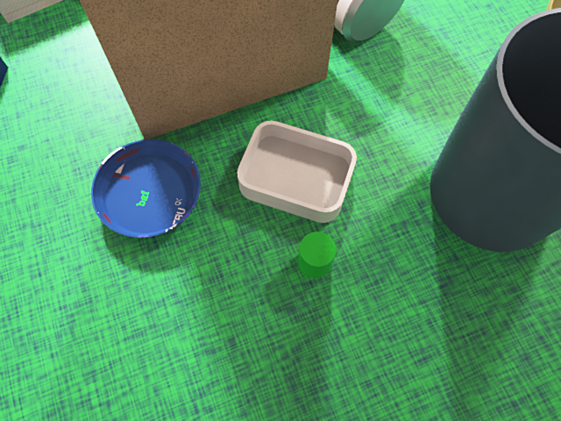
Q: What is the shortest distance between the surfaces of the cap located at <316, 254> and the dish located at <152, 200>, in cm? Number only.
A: 8
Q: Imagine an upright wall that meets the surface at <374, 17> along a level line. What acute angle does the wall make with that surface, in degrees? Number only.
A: 0
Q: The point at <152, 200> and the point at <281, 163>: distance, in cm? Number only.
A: 10
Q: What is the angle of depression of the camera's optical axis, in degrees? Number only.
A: 67
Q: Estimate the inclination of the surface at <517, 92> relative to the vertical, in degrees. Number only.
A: 1
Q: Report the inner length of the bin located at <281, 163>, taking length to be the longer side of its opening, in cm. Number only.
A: 7
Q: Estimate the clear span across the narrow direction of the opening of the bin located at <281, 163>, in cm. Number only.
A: 5
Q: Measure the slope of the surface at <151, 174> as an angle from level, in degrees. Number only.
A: 0
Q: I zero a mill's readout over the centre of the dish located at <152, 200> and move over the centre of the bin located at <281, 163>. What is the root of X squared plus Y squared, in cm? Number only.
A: 10
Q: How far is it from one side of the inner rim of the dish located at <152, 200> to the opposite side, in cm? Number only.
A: 7
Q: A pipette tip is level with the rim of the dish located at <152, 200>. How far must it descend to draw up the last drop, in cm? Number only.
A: 1
